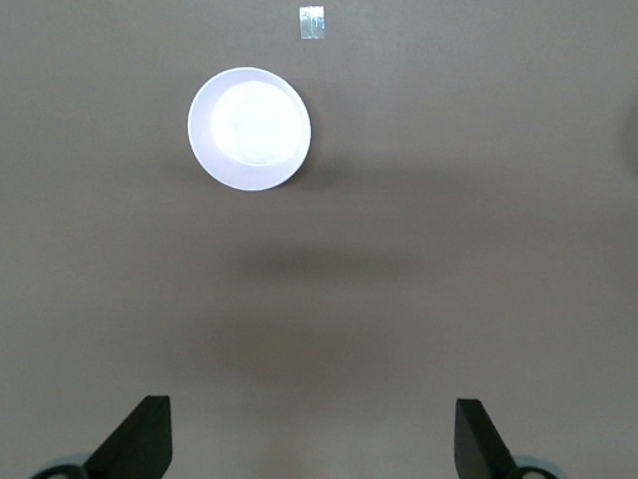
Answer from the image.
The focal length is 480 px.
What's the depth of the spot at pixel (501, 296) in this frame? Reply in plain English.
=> Around 571 mm.
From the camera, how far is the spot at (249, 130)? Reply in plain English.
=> I'd estimate 518 mm.
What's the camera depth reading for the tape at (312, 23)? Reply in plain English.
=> It's roughly 477 mm from the lens.
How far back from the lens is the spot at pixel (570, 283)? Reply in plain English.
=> The spot at pixel (570, 283) sits about 561 mm away.
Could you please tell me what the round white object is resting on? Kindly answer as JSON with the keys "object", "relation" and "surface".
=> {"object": "round white object", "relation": "on", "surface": "plain grey-brown surface"}
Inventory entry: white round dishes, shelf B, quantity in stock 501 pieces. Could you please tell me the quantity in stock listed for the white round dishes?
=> 501 pieces
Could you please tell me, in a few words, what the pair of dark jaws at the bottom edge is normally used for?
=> Gripping and picking up objects.
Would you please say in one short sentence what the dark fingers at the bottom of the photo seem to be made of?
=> They seem to be made of black plastic or a similar hard material.
